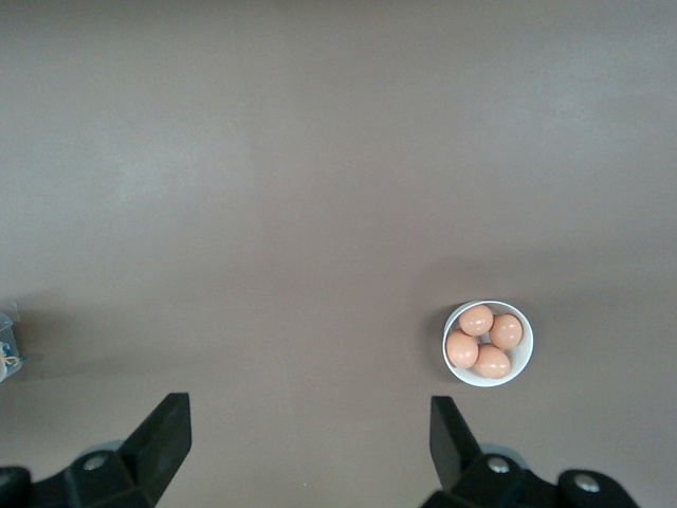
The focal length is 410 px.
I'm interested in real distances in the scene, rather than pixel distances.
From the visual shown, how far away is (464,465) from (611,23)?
0.611m

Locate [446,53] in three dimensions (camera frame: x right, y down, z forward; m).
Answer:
(0.135, -0.258, 0.520)

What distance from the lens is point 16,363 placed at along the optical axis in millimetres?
585

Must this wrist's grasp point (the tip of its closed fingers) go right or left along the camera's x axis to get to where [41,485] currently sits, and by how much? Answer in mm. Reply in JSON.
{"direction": "left", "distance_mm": 67}

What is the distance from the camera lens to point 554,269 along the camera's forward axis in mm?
559

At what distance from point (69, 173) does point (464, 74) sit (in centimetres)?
54.6

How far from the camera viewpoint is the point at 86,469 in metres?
0.102

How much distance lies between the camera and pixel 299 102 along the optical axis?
20.99 inches

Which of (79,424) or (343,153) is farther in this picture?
(79,424)

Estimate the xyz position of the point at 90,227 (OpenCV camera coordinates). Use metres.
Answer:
(-0.350, -0.040, 0.566)

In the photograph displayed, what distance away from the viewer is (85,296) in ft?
1.912

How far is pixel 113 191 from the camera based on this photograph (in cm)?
55.8

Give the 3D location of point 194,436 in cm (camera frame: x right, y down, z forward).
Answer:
(-22.1, 27.2, 61.2)

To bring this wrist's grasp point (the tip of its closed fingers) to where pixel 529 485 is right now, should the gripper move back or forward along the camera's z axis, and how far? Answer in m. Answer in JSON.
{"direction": "back", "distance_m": 0.063}

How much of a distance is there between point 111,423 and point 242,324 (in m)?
0.260

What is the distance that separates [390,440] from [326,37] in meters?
0.567

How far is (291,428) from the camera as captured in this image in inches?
23.82

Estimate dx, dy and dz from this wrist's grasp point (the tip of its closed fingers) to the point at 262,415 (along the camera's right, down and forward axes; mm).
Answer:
(-105, 176, 440)

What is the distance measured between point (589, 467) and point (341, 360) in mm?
404

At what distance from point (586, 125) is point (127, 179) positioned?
0.615 metres

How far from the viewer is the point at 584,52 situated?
515 mm

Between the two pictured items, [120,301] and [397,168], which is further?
[120,301]

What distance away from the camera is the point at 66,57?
1.745 feet

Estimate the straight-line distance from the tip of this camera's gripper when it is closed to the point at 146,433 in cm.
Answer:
6.4
